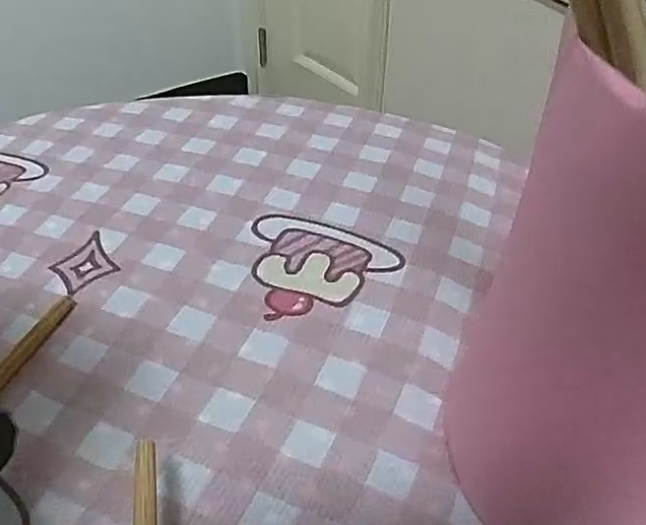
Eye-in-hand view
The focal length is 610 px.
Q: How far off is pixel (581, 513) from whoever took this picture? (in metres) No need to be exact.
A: 0.12 metres
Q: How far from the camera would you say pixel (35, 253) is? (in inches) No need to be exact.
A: 8 inches
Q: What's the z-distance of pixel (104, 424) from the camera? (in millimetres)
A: 151 millimetres
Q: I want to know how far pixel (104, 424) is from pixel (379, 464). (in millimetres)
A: 74 millimetres
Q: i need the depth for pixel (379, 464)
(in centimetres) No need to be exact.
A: 15 centimetres
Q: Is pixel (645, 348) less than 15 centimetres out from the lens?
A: yes
